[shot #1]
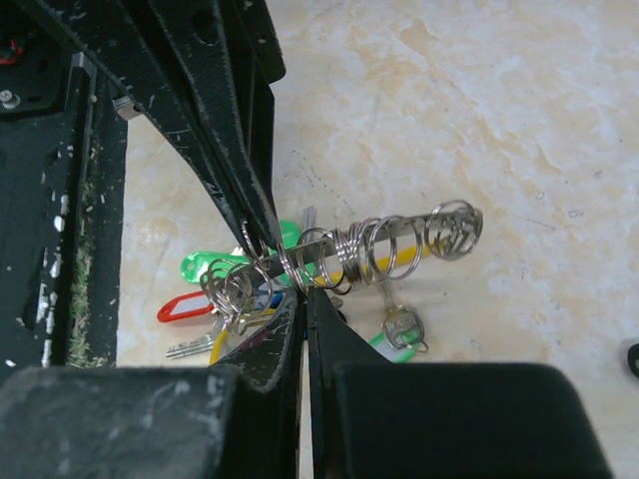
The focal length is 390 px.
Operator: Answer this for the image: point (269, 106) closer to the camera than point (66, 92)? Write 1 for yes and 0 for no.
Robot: 1
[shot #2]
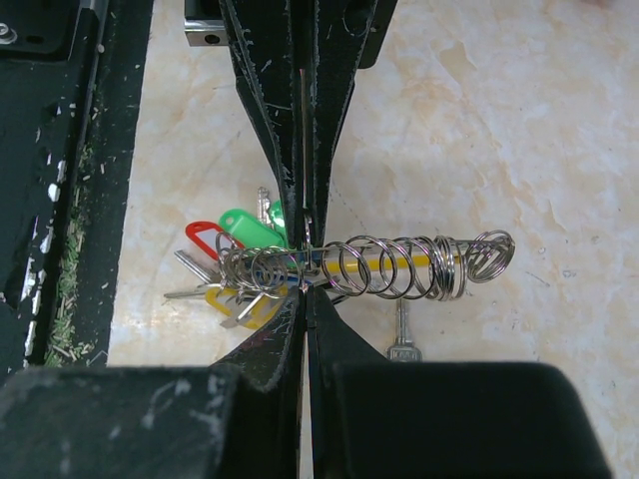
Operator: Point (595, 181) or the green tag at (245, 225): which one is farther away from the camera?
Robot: point (595, 181)
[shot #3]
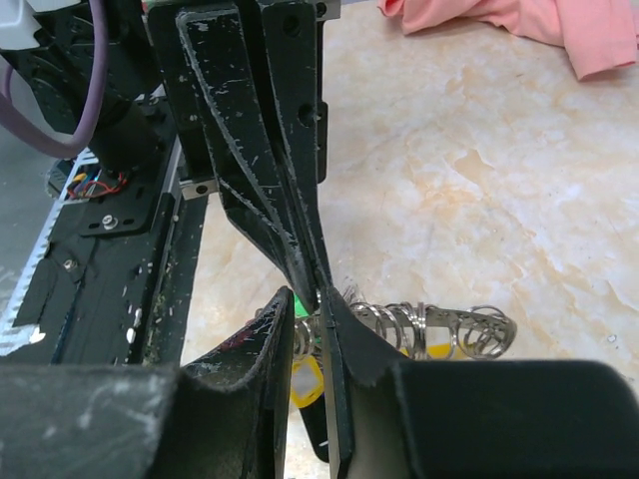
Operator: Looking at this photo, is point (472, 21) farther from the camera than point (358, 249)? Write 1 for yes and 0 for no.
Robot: 1
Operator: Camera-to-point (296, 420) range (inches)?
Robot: 9.9
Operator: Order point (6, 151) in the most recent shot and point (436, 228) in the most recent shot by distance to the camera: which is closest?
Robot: point (436, 228) in the most recent shot
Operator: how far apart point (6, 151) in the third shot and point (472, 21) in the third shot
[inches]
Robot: 22.8
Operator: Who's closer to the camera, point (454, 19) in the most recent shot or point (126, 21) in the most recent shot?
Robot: point (126, 21) in the most recent shot
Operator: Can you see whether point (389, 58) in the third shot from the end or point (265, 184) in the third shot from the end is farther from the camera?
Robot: point (389, 58) in the third shot from the end
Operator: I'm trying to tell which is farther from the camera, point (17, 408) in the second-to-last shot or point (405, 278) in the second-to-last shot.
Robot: point (405, 278) in the second-to-last shot
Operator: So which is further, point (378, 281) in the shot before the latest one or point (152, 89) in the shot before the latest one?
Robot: point (152, 89) in the shot before the latest one
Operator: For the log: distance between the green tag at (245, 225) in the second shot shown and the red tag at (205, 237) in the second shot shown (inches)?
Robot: 1.1
